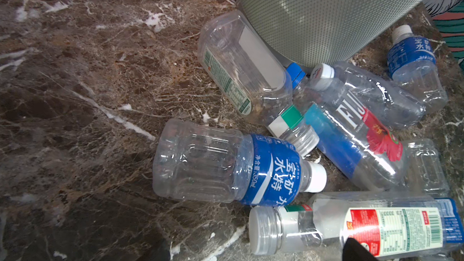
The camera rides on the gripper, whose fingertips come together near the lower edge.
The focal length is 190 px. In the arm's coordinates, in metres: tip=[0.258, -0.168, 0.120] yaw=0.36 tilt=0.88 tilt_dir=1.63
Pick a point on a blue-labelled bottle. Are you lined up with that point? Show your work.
Blue-labelled bottle: pixel (217, 165)
Where the gripper would land if it went straight down: (215, 234)
Offset right in the image ≈ -0.012 m
Offset up in the image ≈ 0.050 m
Image right, in the arm's axes = (cos(yaw), sin(yaw)) = (cos(0.36), sin(0.36)) = (0.936, 0.352)
Image up, in the arm's axes = (-sin(yaw), cos(yaw)) = (-0.352, 0.936)
Move = offset right * image right + offset up * image up = -0.012 * (0.936, 0.352) + 0.050 * (-0.352, 0.936) = (-0.029, 0.043) m
New position = tip + move = (0.258, -0.168) + (-0.029, 0.043) = (0.229, -0.125) m
Length of the move = sqrt((-0.029)^2 + 0.043^2) = 0.052 m
Lined up (within 0.02 m)? 0.052 >= 0.02, so no
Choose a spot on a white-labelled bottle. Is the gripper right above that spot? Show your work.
White-labelled bottle: pixel (251, 78)
Where the gripper would land if it went straight down: (215, 234)
Offset right in the image ≈ 0.018 m
Offset up in the image ≈ 0.138 m
Image right, in the arm's axes = (cos(yaw), sin(yaw)) = (cos(0.36), sin(0.36)) = (0.936, 0.352)
Image up, in the arm's axes = (-sin(yaw), cos(yaw)) = (-0.352, 0.936)
Move = offset right * image right + offset up * image up = 0.018 * (0.936, 0.352) + 0.138 * (-0.352, 0.936) = (-0.032, 0.136) m
New position = tip + move = (0.258, -0.168) + (-0.032, 0.136) = (0.226, -0.032) m
Length of the move = sqrt((-0.032)^2 + 0.136^2) = 0.140 m
Lined up (within 0.02 m)? 0.140 >= 0.02, so no
